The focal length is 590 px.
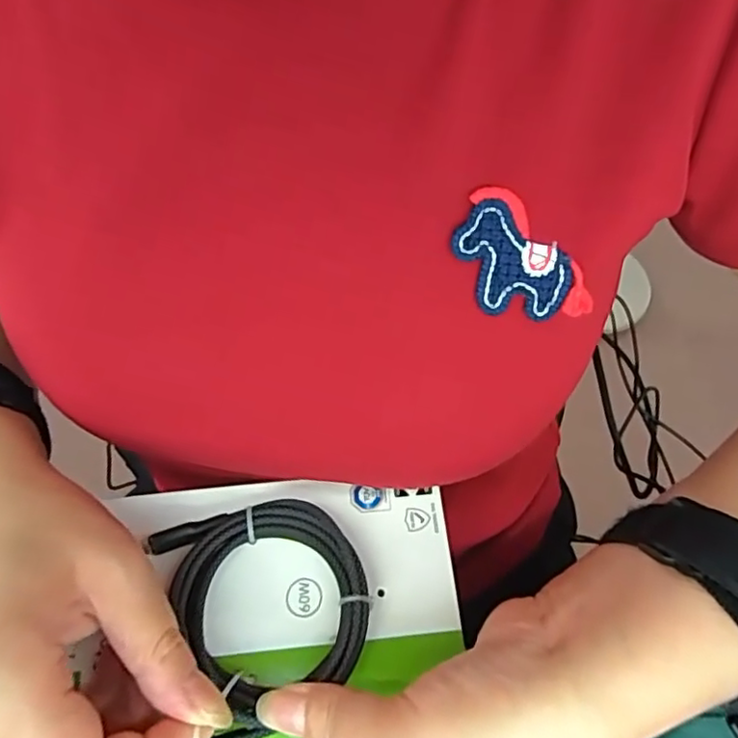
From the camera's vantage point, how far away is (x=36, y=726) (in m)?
0.170

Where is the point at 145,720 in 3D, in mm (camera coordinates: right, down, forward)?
(-77, 120, 214)

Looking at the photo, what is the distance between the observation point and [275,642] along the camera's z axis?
243mm

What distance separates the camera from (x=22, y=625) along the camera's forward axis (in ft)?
0.594

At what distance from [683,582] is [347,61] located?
0.636 ft

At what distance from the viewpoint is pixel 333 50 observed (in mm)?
165

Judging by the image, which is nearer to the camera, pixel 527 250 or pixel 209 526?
pixel 527 250

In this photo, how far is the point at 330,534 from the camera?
0.256 meters

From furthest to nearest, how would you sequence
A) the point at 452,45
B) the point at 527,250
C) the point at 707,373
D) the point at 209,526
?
the point at 707,373
the point at 209,526
the point at 527,250
the point at 452,45

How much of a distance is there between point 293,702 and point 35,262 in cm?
18.6

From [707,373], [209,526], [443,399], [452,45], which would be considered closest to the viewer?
[452,45]

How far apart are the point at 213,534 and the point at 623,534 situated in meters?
0.163

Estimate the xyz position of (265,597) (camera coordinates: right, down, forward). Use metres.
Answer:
(-0.043, 0.093, 0.252)

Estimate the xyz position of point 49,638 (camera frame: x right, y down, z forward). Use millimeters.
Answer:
(-96, 80, 184)

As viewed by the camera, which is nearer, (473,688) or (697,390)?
(473,688)

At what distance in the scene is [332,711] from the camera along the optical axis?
208mm

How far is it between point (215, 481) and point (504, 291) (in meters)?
0.162

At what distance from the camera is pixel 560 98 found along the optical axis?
0.542 feet

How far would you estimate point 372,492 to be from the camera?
0.273 metres

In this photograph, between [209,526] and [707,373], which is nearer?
[209,526]

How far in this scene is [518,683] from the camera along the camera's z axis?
0.183 metres

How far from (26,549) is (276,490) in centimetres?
10.1

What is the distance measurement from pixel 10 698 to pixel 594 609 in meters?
0.176
